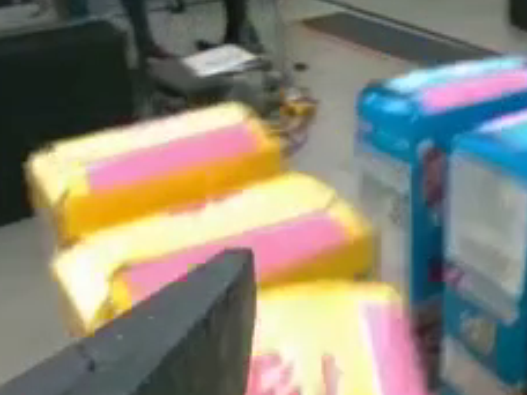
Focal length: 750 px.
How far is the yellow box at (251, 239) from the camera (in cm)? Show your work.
True span ≈ 7.6 cm
Edges: (55, 281), (360, 217)
Span in the image = √((360 − 55)² + (281 − 217)²) = 312 px
Distance from the camera = focal length × true span / span in the image = 750 × 7.6 / 312 = 18.3 cm
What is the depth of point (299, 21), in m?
4.43
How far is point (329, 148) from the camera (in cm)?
285.6
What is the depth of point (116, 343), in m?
0.07
